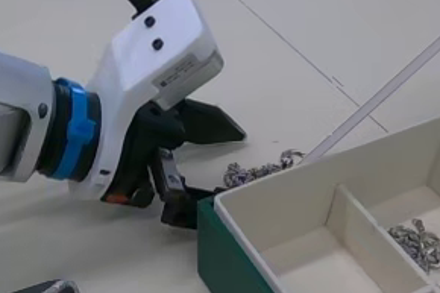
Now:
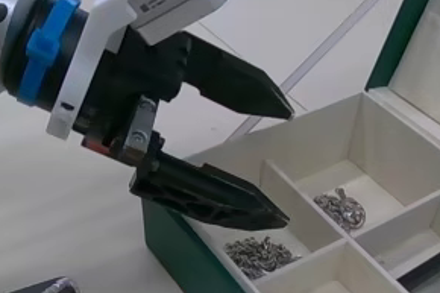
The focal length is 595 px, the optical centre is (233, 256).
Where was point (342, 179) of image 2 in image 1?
[419, 209]
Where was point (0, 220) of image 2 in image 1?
[39, 237]
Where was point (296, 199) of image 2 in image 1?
[371, 232]
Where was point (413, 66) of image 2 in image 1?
out of view
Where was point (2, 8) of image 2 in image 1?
moved
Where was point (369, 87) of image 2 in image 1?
out of view
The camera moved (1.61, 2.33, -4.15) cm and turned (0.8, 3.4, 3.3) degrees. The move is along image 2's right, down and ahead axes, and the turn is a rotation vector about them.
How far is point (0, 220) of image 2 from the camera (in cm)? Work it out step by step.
Match in image 1: (39, 237)
Lens distortion: small
With the camera's turn undone = (39, 237) rotated by (-0.8, -3.4, -3.3) degrees = (-1, 257)
Disparity in y = 257 - 220 = 37 px
Pixels from centre = 257 - 256 = 1 px
Depth = (focal length * move down - pixels from centre * move ahead) / disparity = (595 * 2.33 - 1 * (-4.15)) / 37 = (1386.35 - (-4.15)) / 37 = 1390.5 / 37 = 37.6 cm
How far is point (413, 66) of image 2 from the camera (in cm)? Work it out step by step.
Match in image 1: out of view, so can't triangulate
Estimated depth ~ 37.7 cm
